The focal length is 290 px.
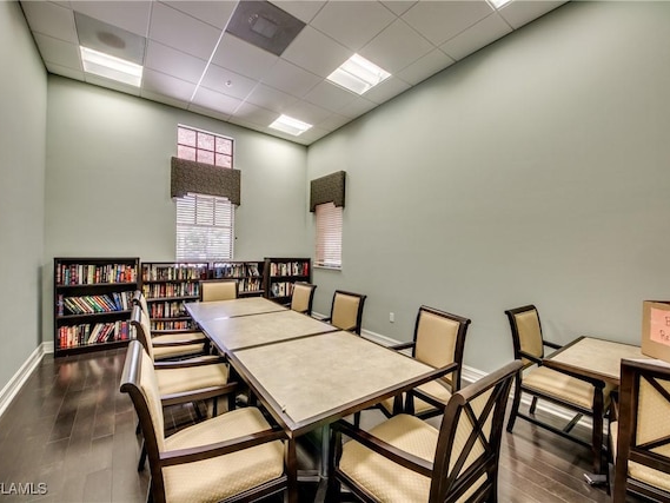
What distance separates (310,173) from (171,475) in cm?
509

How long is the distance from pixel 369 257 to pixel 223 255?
2.45 m

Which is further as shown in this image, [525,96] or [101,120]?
[101,120]

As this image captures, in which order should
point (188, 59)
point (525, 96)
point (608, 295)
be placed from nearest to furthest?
1. point (608, 295)
2. point (525, 96)
3. point (188, 59)

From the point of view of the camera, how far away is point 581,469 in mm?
1781

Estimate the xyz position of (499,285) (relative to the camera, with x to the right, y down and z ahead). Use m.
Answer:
(1.62, 0.33, 2.81)

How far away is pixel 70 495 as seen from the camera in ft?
5.27

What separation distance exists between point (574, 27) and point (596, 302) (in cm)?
227

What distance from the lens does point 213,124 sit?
4786 millimetres

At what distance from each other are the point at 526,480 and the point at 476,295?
1615 millimetres

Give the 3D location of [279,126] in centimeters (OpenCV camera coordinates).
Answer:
(-95, -215, 504)

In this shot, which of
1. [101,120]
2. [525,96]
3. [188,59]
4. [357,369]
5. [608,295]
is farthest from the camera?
[101,120]

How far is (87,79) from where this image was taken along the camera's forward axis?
3.80 meters

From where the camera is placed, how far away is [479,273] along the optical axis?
9.77 ft

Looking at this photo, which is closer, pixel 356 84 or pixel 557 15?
pixel 557 15

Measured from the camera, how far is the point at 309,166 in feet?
18.7

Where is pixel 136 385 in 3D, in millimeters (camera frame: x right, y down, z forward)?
(-660, 446, 989)

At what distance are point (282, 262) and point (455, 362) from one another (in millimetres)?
3878

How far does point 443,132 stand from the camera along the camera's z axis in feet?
11.0

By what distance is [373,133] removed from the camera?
4.29 metres

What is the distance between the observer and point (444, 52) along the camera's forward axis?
10.1 feet

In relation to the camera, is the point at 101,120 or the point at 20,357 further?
the point at 101,120

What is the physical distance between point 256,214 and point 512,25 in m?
4.23
